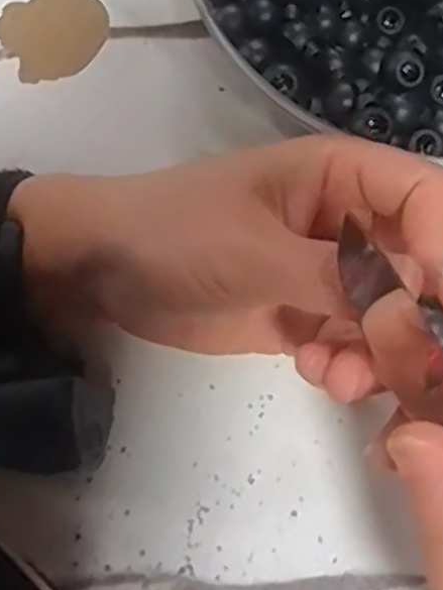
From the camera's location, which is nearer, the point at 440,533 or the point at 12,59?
the point at 440,533

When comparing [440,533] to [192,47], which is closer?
[440,533]

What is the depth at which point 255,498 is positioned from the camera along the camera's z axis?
28.2 cm

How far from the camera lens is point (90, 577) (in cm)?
28.7

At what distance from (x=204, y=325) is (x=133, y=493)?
0.080 metres

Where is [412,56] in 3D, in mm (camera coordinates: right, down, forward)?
(69, -86, 260)

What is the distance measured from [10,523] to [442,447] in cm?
17.6

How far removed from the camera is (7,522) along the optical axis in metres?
0.296

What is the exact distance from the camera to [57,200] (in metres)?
0.242

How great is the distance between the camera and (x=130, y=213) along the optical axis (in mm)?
229

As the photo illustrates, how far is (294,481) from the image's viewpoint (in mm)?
281

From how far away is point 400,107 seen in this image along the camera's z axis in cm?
26.0

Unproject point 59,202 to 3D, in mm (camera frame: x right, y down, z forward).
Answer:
(-50, -30, 241)

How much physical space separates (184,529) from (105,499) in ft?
0.098

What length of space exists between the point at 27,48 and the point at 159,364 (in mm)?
143

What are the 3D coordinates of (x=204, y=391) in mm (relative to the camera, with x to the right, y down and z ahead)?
(-5, 34, 289)

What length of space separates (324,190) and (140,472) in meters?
0.130

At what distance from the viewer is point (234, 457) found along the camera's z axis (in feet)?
0.936

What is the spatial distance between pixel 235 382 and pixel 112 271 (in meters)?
0.077

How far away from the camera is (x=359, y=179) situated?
21.3 cm
